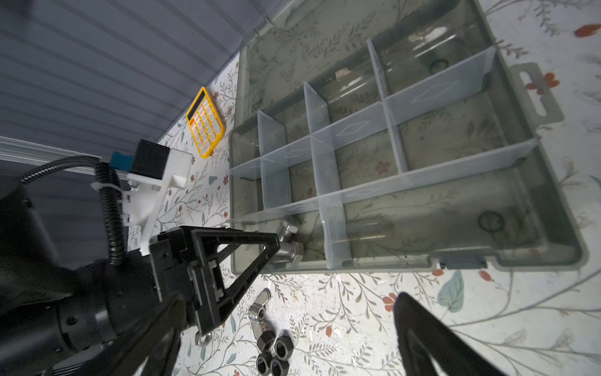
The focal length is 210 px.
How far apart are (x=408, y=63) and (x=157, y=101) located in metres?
0.59

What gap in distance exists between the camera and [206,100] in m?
0.46

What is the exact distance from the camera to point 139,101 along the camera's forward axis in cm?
55.2

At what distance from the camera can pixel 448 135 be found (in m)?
0.20

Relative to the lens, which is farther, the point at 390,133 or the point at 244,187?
the point at 244,187

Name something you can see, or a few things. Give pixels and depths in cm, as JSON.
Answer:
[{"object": "silver winged nut", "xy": [260, 309], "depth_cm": 28.5}, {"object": "yellow calculator", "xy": [205, 122], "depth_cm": 45.0}]

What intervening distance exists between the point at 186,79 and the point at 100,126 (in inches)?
12.27

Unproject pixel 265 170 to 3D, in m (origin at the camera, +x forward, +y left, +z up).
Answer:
(0.261, 0.029, 0.014)

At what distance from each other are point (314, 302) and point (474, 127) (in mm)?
233

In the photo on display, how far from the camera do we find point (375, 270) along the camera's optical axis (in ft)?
0.55

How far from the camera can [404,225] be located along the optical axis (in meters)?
0.20

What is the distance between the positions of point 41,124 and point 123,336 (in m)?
0.80

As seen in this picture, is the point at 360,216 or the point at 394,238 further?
the point at 360,216

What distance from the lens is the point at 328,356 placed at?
0.760 ft

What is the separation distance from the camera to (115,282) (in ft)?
0.52

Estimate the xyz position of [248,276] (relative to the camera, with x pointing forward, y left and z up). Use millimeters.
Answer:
(178, 35, -74)

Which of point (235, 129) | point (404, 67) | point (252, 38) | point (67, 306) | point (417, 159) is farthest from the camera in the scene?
point (252, 38)

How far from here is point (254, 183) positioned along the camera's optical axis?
34.3 cm
